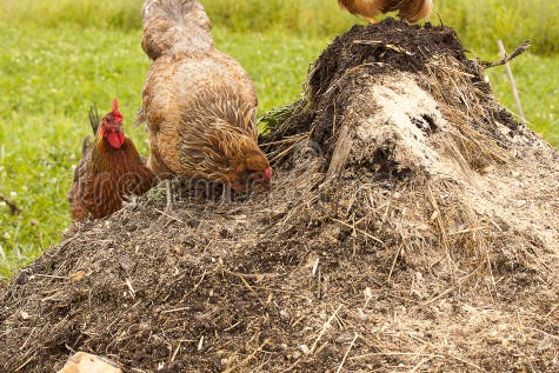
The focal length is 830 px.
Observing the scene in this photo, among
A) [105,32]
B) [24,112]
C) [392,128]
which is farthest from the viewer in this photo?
[105,32]

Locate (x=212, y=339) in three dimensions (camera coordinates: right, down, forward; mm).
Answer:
(-235, 536, 2914)

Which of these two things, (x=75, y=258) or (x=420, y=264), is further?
(x=75, y=258)

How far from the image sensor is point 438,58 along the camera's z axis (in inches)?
153

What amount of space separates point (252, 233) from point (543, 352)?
116 cm

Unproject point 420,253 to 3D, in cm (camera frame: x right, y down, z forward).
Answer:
(52, 25, 309)

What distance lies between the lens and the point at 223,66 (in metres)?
4.22

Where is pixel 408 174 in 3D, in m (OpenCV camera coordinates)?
(0.50, -0.05, 3.25)

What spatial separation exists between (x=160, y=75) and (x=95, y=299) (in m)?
1.47

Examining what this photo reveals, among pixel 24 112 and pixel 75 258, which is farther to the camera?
pixel 24 112

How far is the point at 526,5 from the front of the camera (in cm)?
1213

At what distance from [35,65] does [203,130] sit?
297 inches

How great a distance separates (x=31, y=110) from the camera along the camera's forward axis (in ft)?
29.7

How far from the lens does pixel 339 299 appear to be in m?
2.96

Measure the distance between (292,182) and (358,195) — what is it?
1.58ft

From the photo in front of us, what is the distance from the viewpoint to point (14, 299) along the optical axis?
3690 mm

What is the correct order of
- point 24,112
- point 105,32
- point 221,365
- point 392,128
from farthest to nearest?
point 105,32, point 24,112, point 392,128, point 221,365

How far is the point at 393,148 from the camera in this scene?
3.30m

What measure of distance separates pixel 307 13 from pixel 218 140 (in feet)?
33.1

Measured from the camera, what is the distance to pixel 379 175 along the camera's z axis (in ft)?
10.7

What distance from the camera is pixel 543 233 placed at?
3301mm

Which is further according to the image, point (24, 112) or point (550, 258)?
point (24, 112)

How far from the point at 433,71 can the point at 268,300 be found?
4.81ft
